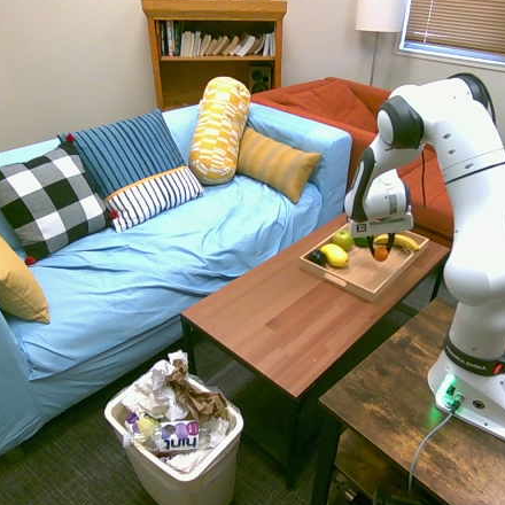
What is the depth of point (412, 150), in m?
1.051
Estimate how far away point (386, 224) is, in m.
1.420
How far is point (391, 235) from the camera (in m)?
1.456
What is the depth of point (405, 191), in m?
1.240
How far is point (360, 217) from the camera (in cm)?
124.0
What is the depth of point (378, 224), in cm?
142.3
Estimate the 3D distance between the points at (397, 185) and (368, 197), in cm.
11.3
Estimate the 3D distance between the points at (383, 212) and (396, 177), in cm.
11.1
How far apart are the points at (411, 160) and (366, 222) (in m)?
0.225
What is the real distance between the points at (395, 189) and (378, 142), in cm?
18.3
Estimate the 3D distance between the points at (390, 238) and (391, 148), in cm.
45.2
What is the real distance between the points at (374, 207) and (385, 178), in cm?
9.9
